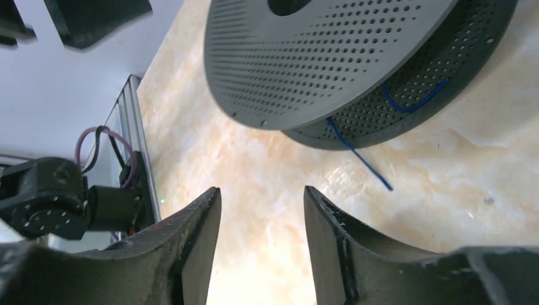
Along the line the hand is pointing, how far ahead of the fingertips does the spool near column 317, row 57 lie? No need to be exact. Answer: 0.05 m
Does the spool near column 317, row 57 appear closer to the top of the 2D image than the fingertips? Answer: yes
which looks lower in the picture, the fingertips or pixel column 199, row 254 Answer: pixel column 199, row 254
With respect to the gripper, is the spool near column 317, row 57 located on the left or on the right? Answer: right
